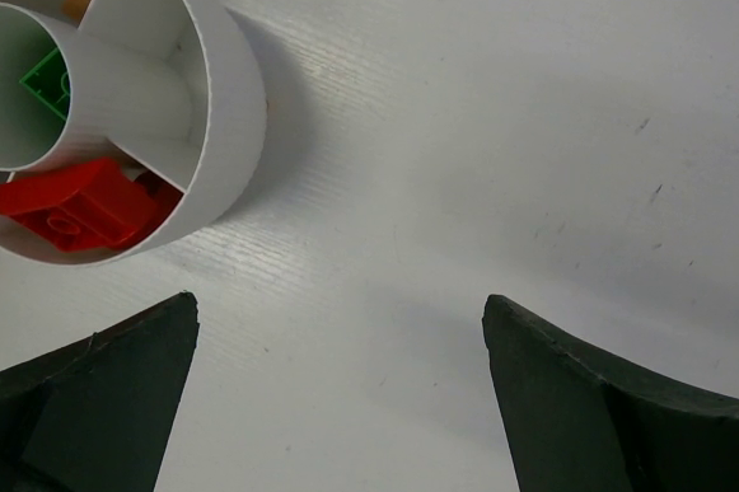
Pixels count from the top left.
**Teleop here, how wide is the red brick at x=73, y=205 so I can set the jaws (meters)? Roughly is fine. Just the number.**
0.05

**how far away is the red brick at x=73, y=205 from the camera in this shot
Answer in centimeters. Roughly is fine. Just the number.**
19

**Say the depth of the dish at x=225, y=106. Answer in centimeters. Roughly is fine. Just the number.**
21

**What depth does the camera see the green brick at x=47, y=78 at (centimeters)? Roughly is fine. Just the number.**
22

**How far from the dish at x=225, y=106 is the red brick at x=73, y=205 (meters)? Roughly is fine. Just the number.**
0.07

